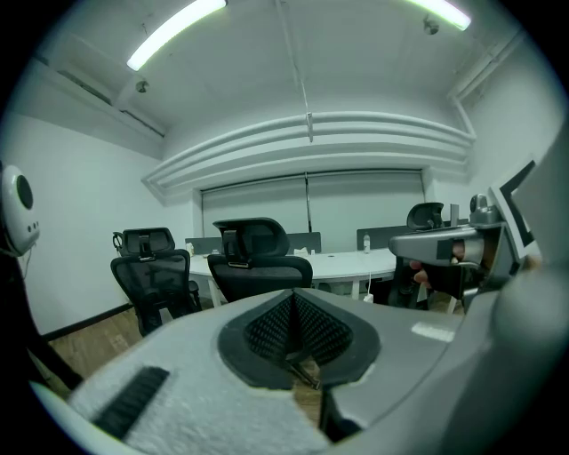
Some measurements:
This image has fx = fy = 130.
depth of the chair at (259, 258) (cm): 48
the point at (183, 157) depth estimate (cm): 128
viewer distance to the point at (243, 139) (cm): 127
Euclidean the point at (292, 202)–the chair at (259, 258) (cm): 134
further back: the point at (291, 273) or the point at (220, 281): point at (220, 281)
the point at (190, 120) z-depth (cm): 171
